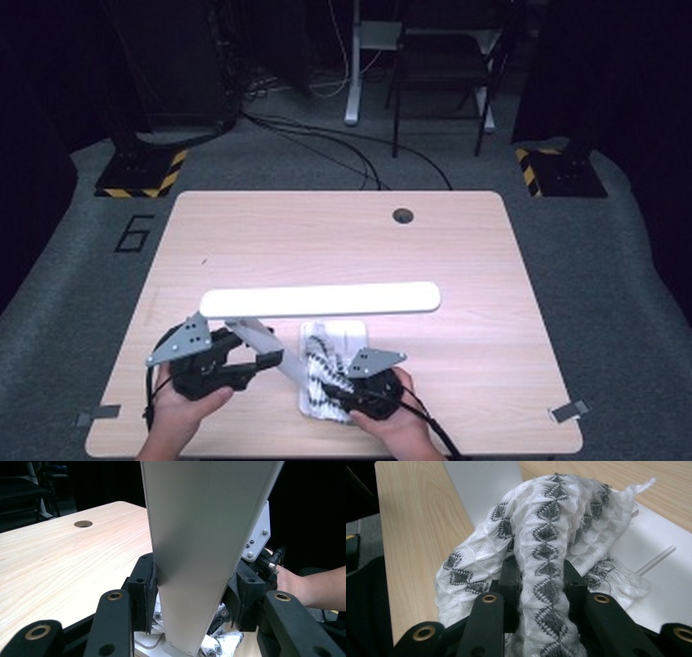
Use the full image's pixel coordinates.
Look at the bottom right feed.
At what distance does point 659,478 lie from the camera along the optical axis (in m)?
0.209

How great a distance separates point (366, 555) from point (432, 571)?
1269 mm

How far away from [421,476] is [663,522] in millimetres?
311

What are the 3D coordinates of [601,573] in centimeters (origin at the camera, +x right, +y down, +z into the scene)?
(5.2, 1.0, 11.0)

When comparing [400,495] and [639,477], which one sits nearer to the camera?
[639,477]

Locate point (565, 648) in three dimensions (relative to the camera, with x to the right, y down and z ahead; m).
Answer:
(0.016, 0.031, 0.061)

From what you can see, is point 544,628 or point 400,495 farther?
point 400,495

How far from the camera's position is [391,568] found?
0.542 feet

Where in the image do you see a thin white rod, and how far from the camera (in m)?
[653, 560], 0.126 m

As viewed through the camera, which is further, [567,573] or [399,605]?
[399,605]

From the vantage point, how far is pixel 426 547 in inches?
6.98

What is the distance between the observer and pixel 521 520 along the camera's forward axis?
0.080 meters

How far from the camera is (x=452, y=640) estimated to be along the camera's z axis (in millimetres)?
63

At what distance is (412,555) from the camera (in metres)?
0.173

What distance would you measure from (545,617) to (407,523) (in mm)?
207

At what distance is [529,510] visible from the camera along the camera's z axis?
7.8cm

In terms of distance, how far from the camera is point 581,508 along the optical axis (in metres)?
0.085
